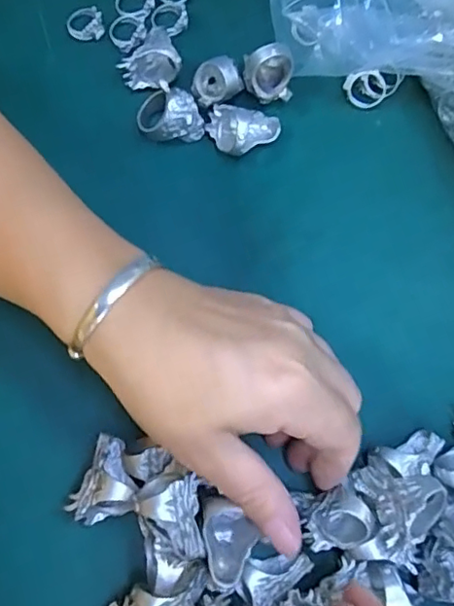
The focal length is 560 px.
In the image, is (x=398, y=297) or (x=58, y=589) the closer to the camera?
(x=58, y=589)

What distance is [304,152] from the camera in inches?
12.81

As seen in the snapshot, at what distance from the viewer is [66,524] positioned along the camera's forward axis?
262 millimetres

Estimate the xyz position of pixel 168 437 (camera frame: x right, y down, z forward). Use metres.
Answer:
(-0.023, 0.051, 0.216)

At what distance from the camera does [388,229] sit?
319mm

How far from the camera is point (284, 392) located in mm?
208

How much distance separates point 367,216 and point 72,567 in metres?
0.23

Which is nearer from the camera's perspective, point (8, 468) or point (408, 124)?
point (8, 468)

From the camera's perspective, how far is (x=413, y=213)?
32.4 cm

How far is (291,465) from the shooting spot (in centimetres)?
27.5

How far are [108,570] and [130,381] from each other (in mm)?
106

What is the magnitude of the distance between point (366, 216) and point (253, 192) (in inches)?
2.54

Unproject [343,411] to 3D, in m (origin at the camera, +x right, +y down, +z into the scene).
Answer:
(0.045, 0.043, 0.224)

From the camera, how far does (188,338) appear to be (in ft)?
0.69

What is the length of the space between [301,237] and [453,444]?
0.426 ft

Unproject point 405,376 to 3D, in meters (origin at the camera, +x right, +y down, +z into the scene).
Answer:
(0.092, 0.038, 0.300)

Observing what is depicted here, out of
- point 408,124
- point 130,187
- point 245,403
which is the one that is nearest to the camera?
point 245,403

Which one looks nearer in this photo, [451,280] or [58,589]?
[58,589]

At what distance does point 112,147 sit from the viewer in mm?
313

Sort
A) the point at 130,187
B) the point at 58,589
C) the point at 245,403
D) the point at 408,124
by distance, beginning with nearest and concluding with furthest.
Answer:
the point at 245,403, the point at 58,589, the point at 130,187, the point at 408,124

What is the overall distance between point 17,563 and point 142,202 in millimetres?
189

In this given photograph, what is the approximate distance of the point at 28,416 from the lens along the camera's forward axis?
26.8 centimetres

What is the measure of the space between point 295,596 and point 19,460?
0.454ft
